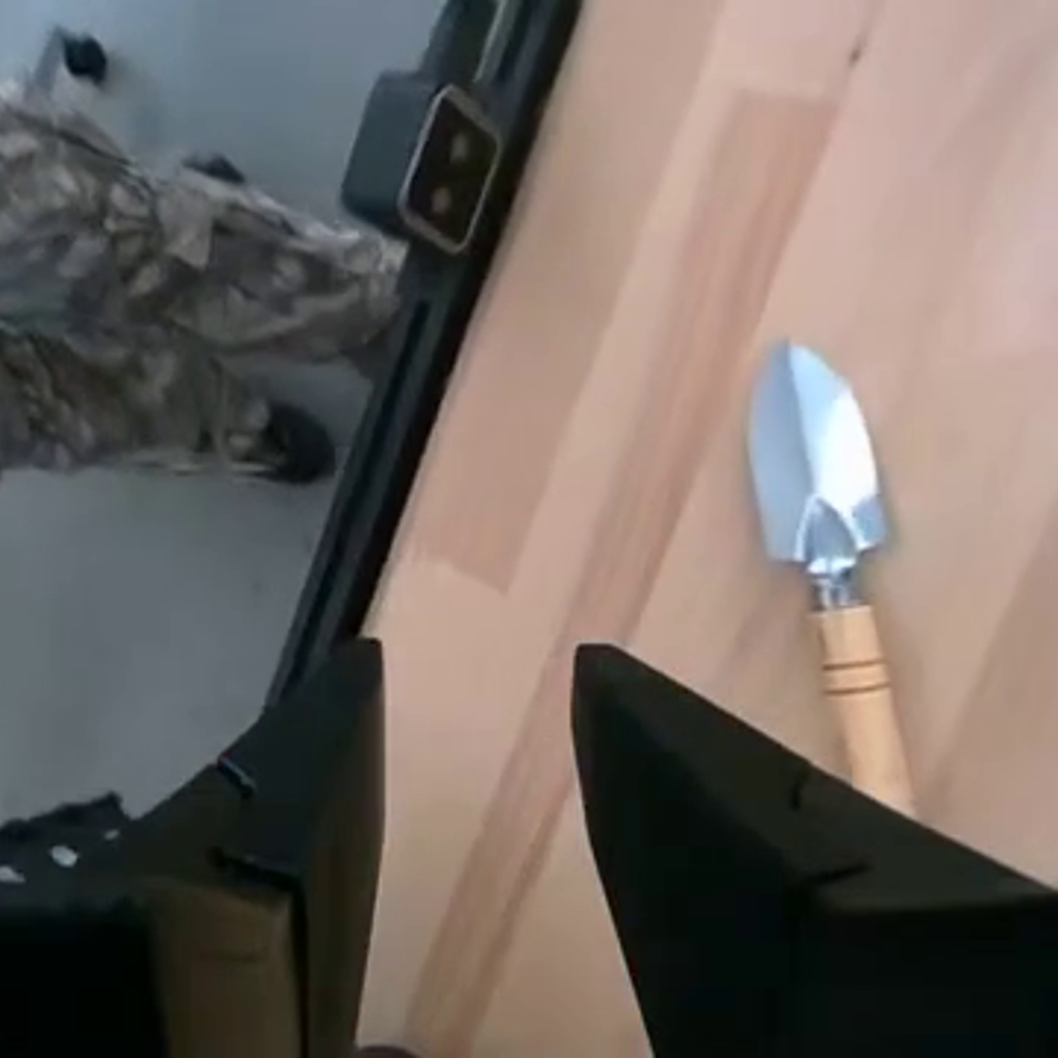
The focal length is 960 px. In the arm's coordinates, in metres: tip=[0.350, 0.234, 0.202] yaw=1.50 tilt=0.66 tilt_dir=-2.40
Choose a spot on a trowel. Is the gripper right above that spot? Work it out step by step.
Trowel: at (821, 559)
Spot straight below the gripper: (772, 632)
Error right in the image: about 0.015 m
Error up in the image: about 0.021 m
Image right, in the arm's axes = (cos(yaw), sin(yaw)) = (cos(1.50), sin(1.50)) = (0.071, 0.997)
Image up, in the arm's axes = (-sin(yaw), cos(yaw)) = (-0.997, 0.071)
Move = error right * image right + error up * image up = 0.015 * (0.071, 0.997) + 0.021 * (-0.997, 0.071) = (-0.020, 0.016) m
Goal = tip + move = (0.350, 0.234) + (-0.020, 0.016) = (0.330, 0.250) m
Distance to move = sqrt((-0.020)^2 + 0.016^2) = 0.026 m
Lined up (within 0.02 m)? 0.026 >= 0.02, so no
